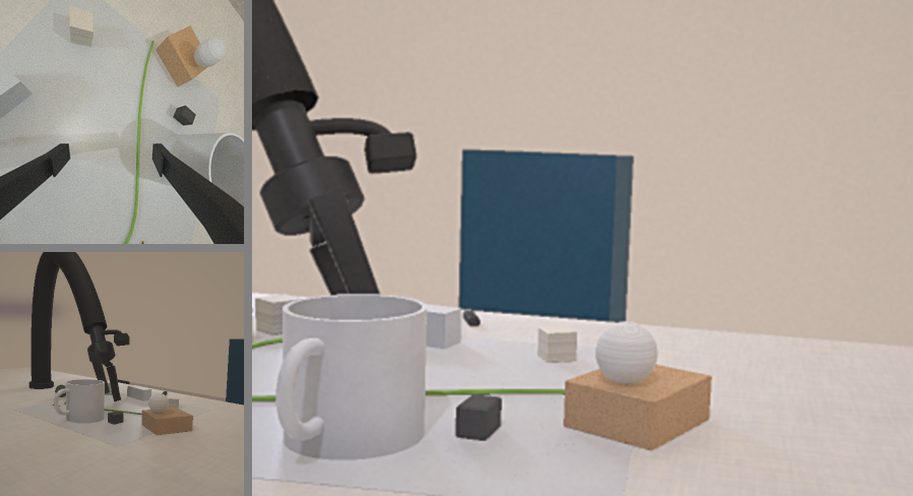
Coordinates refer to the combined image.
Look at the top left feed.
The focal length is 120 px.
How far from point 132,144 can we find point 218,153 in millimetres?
136

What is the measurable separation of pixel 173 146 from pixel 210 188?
4.10 inches

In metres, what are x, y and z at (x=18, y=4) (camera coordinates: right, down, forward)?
(-0.131, -0.149, 0.156)

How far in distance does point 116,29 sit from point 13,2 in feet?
0.445

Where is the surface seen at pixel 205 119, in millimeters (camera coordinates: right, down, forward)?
(179, -6, 254)

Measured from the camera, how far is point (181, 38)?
20.8 centimetres

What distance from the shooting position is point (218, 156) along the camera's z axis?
18.5 cm

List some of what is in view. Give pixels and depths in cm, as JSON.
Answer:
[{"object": "ball", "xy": [209, 52], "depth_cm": 18.0}, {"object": "mug", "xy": [225, 161], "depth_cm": 17.7}, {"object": "box", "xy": [181, 55], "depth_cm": 20.3}]

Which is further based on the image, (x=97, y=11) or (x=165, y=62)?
(x=165, y=62)

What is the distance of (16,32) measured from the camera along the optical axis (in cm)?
15.1

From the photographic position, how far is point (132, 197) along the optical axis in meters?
0.174

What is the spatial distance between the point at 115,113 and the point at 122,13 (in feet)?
0.594

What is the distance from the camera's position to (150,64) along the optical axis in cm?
21.9

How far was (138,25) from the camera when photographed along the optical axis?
222mm

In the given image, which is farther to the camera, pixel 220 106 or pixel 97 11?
pixel 220 106

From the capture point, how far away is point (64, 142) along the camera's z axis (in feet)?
0.500

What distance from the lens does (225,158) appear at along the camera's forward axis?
176 millimetres
